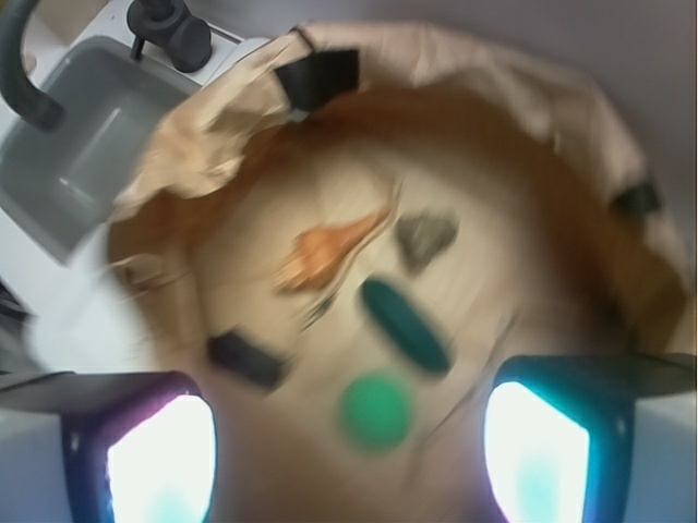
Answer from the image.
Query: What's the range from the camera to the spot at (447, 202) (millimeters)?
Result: 225 mm
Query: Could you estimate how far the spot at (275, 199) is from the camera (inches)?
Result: 9.4 in
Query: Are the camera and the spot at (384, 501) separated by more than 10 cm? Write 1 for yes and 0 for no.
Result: 1
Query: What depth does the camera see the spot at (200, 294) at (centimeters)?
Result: 22.8 cm
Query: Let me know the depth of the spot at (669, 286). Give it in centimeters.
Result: 13.5 cm
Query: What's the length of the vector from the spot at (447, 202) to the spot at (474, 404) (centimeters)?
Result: 12.3 cm
